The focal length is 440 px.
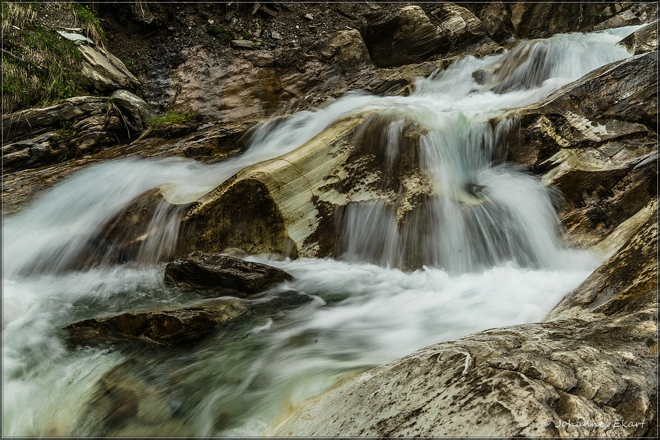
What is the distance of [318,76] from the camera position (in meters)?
10.2

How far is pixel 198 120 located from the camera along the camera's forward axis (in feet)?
29.1

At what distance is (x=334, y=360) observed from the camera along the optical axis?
12.0ft

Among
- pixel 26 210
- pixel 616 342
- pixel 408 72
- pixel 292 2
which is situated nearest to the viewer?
pixel 616 342

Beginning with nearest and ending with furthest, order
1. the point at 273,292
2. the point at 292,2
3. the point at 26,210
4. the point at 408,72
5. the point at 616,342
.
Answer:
the point at 616,342 < the point at 273,292 < the point at 26,210 < the point at 408,72 < the point at 292,2

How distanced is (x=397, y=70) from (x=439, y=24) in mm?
3024

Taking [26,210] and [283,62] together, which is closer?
[26,210]

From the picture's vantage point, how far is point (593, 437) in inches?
73.1

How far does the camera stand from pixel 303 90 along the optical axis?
32.7 ft

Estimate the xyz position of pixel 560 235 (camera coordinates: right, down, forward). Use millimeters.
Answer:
(2740, 188, 5223)

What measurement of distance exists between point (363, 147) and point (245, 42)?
242 inches

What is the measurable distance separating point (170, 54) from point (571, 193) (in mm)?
9084

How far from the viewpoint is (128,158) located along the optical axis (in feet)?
23.0

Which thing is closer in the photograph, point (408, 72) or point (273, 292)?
point (273, 292)

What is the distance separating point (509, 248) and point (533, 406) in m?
3.57

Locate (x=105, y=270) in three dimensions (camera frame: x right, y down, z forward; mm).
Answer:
(-2765, 627, 5426)

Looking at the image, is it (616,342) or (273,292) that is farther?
(273,292)

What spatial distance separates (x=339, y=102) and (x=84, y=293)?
210 inches

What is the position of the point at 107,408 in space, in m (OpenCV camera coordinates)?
(-1.68, 1.42, 3.32)

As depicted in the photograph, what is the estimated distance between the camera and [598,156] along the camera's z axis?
17.5 ft

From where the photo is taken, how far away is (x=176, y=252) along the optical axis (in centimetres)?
548

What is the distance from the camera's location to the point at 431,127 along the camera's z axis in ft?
19.8

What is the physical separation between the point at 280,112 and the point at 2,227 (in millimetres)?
5241
